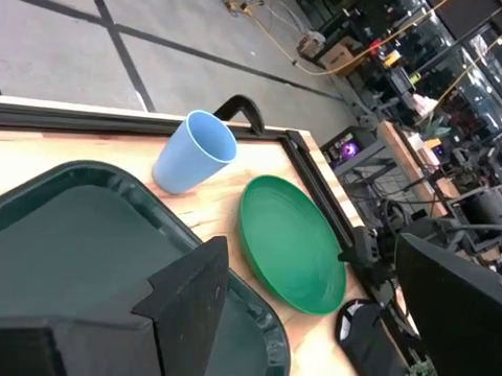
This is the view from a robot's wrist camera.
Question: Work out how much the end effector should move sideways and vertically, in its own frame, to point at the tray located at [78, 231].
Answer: Left by 21.8 centimeters, down by 10.1 centimeters

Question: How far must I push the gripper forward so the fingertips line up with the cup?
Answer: ~29.5 centimeters

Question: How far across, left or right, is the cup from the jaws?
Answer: Left by 10.7 centimeters

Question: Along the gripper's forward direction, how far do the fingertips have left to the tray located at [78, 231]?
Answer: ~21.3 centimeters

